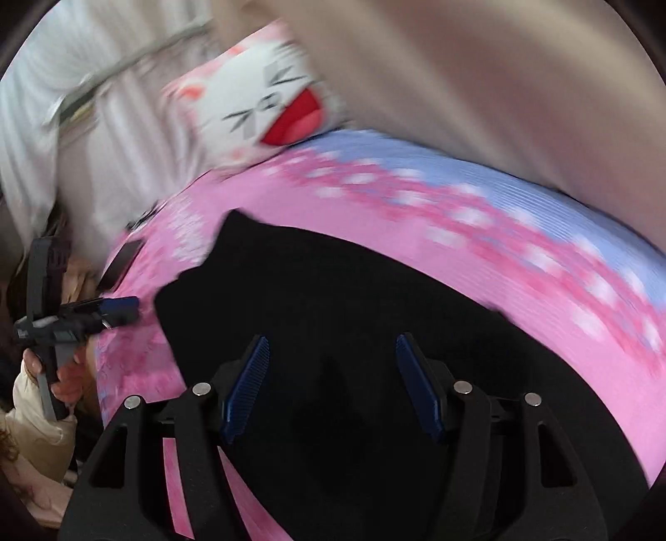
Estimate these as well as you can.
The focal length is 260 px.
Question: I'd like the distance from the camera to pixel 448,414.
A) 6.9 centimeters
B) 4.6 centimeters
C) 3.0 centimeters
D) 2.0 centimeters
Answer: A)

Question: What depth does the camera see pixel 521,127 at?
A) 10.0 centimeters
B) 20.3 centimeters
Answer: B)

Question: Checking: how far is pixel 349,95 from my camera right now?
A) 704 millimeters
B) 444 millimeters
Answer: B)

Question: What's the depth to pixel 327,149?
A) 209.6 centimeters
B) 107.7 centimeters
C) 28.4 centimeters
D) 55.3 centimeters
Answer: D)

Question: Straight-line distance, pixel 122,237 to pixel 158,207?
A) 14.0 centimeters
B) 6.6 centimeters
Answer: A)

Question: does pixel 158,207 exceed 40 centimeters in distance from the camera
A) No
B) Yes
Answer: B)

